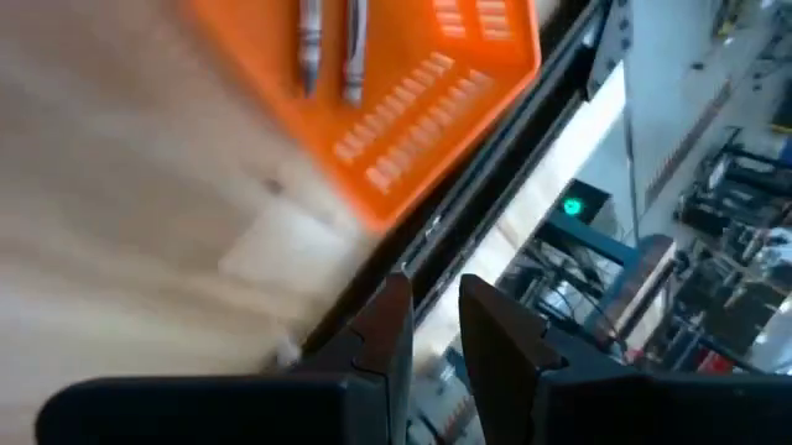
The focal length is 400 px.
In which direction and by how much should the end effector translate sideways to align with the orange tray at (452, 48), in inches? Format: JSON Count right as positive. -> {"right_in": 0.6}
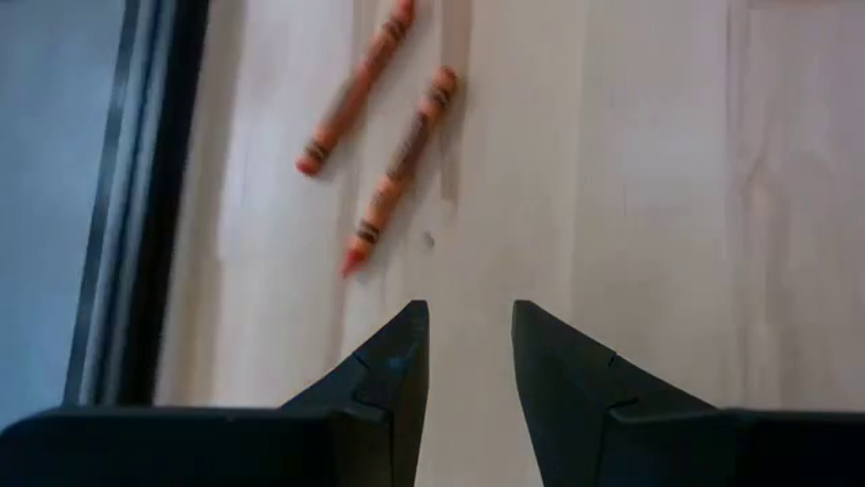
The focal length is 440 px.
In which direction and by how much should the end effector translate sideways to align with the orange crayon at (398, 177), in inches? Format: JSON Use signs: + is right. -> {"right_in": -1.0}
